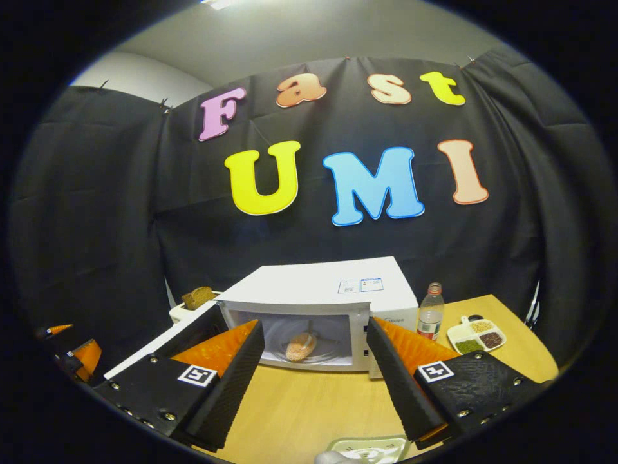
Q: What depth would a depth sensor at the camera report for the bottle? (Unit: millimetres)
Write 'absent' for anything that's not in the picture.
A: 362 mm
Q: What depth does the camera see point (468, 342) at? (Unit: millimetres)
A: 325 mm
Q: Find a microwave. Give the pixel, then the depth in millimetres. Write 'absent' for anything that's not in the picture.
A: (318, 287), 401 mm
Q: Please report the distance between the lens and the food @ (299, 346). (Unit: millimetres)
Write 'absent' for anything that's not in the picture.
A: 406 mm
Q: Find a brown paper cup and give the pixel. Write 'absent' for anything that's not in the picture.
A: absent
